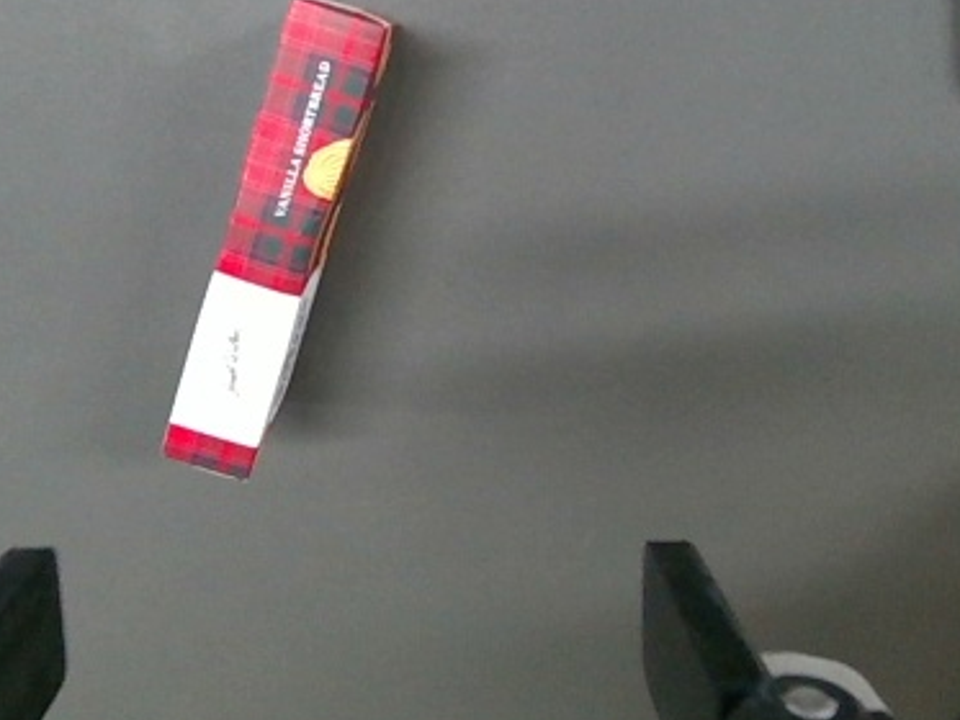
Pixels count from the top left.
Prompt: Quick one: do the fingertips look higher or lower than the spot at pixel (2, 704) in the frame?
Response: higher

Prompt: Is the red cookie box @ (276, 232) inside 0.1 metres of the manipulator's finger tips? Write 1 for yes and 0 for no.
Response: 0

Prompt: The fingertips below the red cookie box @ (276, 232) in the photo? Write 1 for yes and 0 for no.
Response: 1

